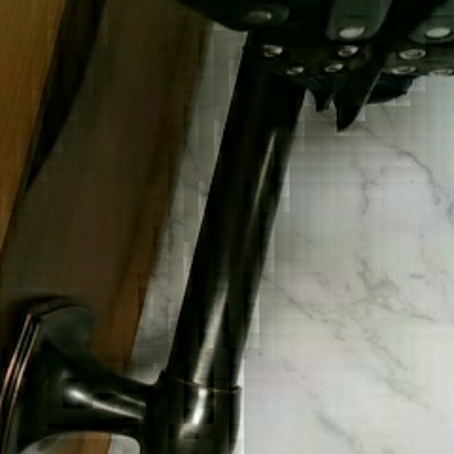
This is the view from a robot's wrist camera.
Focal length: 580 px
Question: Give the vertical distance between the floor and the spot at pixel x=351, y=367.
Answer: around 0.0 cm

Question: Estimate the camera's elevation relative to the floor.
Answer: around 24.9 cm

